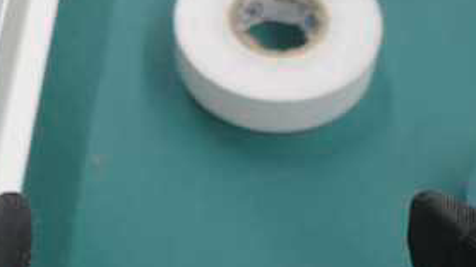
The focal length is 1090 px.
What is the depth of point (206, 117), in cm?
39.5
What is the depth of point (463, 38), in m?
0.419
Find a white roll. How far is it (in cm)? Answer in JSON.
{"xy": [259, 88], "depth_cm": 38.1}
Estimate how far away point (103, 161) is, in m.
0.383
